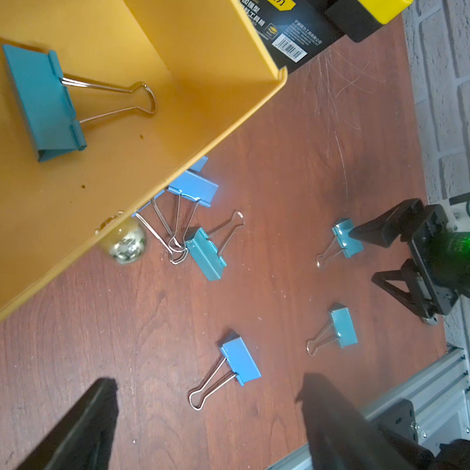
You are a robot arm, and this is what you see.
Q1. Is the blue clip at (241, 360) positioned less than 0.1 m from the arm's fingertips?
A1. No

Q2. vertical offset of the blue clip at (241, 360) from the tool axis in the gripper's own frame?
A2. Down 0.180 m

